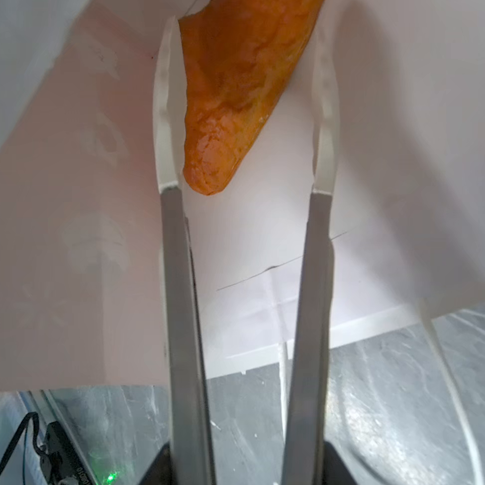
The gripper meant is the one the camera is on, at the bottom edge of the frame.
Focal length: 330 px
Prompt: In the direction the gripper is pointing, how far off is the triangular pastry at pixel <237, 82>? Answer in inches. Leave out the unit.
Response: 5.7

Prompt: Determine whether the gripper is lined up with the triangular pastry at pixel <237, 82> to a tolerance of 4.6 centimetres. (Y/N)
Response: N

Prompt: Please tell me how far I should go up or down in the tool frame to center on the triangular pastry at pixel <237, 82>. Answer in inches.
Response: 3.5 up

